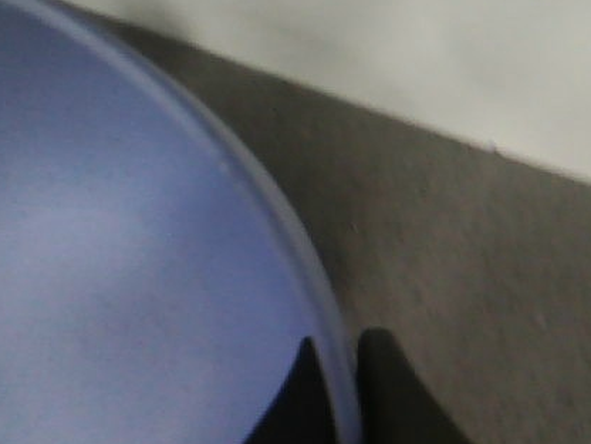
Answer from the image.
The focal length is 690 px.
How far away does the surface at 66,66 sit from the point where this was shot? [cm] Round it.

The surface at 66,66 sits about 13 centimeters away.

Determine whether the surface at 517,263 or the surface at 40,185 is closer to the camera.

The surface at 40,185, by the look of it.

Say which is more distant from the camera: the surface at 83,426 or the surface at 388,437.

I think the surface at 83,426.

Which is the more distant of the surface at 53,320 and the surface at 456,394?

the surface at 456,394

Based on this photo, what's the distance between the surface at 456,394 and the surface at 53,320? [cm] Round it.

approx 25 centimeters

